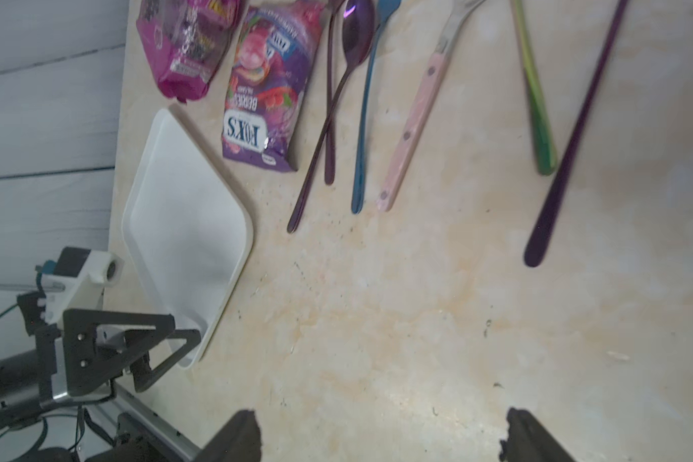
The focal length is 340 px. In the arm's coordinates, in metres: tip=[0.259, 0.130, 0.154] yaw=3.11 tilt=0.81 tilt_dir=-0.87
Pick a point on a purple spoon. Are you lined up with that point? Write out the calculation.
Purple spoon: pixel (587, 110)
Where the gripper would land if lowered straight down: (521, 323)
Error right in the image ≈ 0.040 m
Error up in the image ≈ 0.116 m
Image right, in the arm's axes = (cos(yaw), sin(yaw)) = (cos(3.11), sin(3.11)) = (-1.000, 0.032)
Image up, in the arm's axes = (-sin(yaw), cos(yaw)) = (-0.032, -1.000)
Move = error right × image right + error up × image up = 0.040 × (-1.000, 0.032) + 0.116 × (-0.032, -1.000) = (-0.044, -0.115) m
Goal = tip + move = (0.259, 0.130) + (-0.044, -0.115) = (0.215, 0.015) m
Distance to move = √((-0.044)² + (-0.115)²) = 0.123 m
Lined up (within 0.02 m)? 0.123 ≥ 0.02, so no
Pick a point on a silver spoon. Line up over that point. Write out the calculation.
Silver spoon: pixel (432, 80)
Where the gripper would land if lowered straight down: (521, 323)
Error right in the image ≈ -0.056 m
Error up in the image ≈ 0.158 m
Image right, in the arm's axes = (cos(yaw), sin(yaw)) = (cos(3.11), sin(3.11)) = (-1.000, 0.032)
Image up, in the arm's axes = (-sin(yaw), cos(yaw)) = (-0.032, -1.000)
Move = error right × image right + error up × image up = -0.056 × (-1.000, 0.032) + 0.158 × (-0.032, -1.000) = (0.051, -0.160) m
Goal = tip + move = (0.259, 0.130) + (0.051, -0.160) = (0.310, -0.030) m
Distance to move = √(0.051² + (-0.160)²) = 0.168 m
Already lined up (within 0.02 m)? 0.168 ≥ 0.02, so no
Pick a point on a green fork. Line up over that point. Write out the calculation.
Green fork: pixel (529, 69)
Where the gripper would land if lowered straight down: (521, 323)
Error right in the image ≈ 0.010 m
Error up in the image ≈ 0.147 m
Image right, in the arm's axes = (cos(yaw), sin(yaw)) = (cos(3.11), sin(3.11)) = (-1.000, 0.032)
Image up, in the arm's axes = (-sin(yaw), cos(yaw)) = (-0.032, -1.000)
Move = error right × image right + error up × image up = 0.010 × (-1.000, 0.032) + 0.147 × (-0.032, -1.000) = (-0.015, -0.147) m
Goal = tip + move = (0.259, 0.130) + (-0.015, -0.147) = (0.244, -0.017) m
Distance to move = √((-0.015)² + (-0.147)²) = 0.148 m
Already lined up (within 0.02 m)? 0.148 ≥ 0.02, so no
